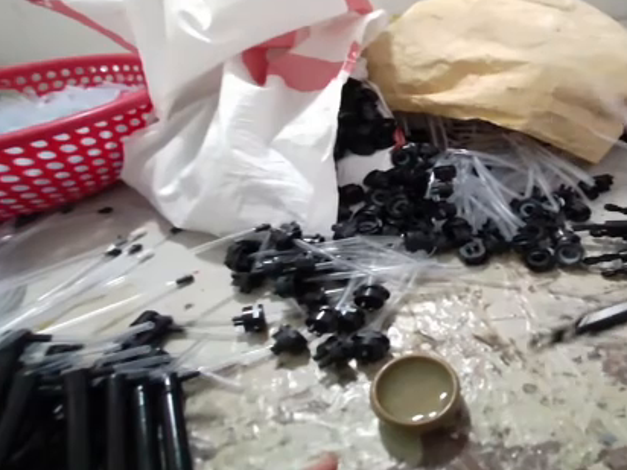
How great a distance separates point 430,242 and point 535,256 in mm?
102

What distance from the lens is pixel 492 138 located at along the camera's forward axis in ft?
1.936

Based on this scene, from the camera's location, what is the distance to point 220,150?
511mm

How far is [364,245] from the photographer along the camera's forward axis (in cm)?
48.2

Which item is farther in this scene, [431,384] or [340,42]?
[340,42]

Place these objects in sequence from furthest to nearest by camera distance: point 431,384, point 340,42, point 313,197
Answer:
1. point 340,42
2. point 313,197
3. point 431,384

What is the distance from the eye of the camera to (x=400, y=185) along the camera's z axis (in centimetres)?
53.5

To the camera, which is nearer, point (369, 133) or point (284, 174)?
point (284, 174)

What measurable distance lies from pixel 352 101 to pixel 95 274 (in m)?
0.371

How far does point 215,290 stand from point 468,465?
0.963ft

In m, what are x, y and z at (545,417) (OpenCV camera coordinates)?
(0.157, 0.163, 0.346)

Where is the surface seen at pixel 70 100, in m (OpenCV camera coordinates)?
(-0.350, -0.266, 0.789)

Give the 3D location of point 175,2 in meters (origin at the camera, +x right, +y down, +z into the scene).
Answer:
(-0.153, -0.329, 0.520)

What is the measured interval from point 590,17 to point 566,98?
299mm

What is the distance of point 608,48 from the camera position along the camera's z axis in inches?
21.05

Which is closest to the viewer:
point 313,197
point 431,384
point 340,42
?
point 431,384

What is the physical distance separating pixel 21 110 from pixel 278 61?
1.363ft

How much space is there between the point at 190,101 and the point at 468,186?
0.347 meters

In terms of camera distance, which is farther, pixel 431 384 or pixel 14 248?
pixel 14 248

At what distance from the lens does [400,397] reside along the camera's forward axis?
0.376 metres

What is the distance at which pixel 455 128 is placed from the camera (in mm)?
629

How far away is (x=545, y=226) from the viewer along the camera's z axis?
46.6 cm

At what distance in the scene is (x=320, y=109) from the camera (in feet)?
1.648
